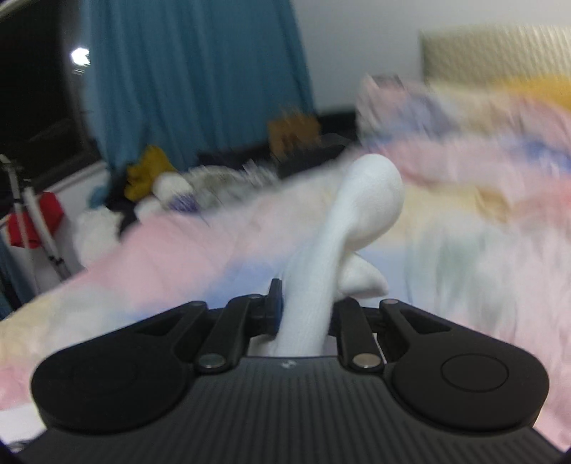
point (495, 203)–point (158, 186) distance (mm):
1063
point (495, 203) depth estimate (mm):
362
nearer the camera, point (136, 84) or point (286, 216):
point (286, 216)
